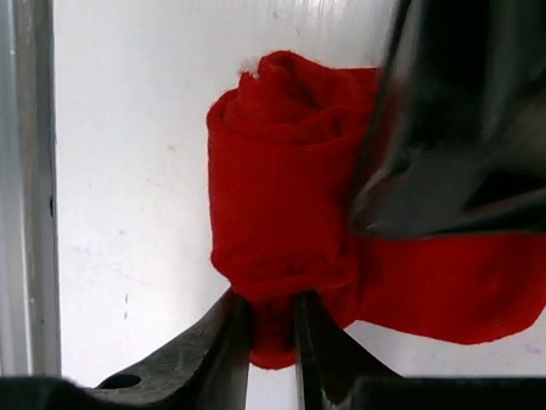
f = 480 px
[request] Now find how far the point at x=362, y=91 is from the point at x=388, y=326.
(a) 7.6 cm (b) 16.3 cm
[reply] a
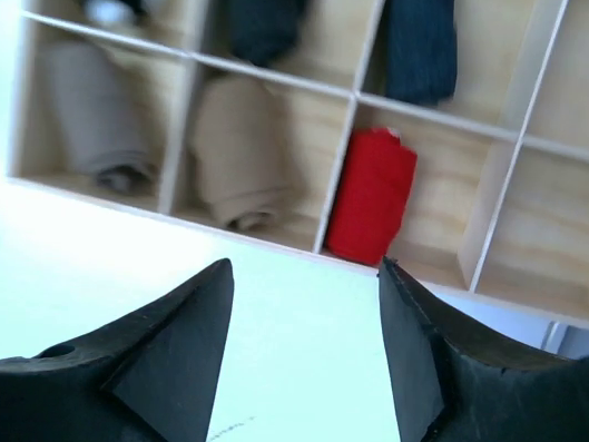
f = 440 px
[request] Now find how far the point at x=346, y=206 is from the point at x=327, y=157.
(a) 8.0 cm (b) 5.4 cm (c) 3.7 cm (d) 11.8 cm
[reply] b
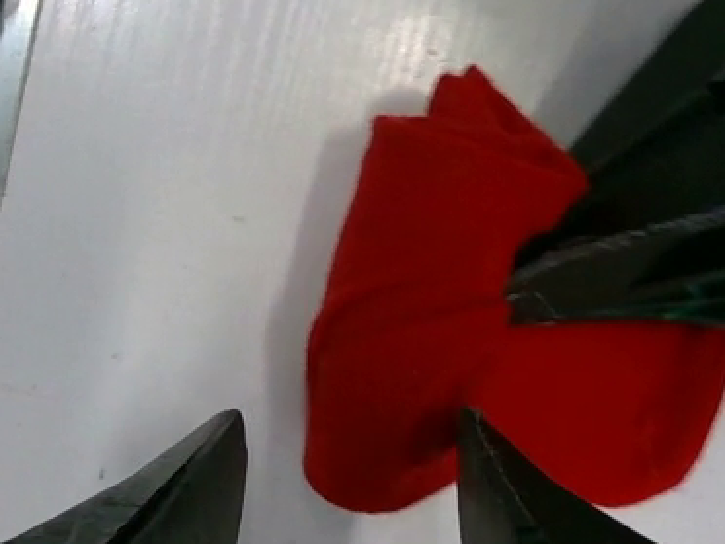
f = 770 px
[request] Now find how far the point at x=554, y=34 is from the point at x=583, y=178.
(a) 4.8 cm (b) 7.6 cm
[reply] a
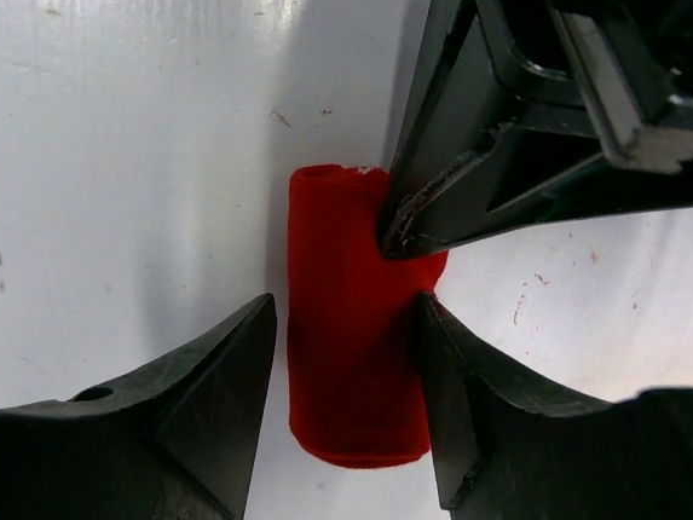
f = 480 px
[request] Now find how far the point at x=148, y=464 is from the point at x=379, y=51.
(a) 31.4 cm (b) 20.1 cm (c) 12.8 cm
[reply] c
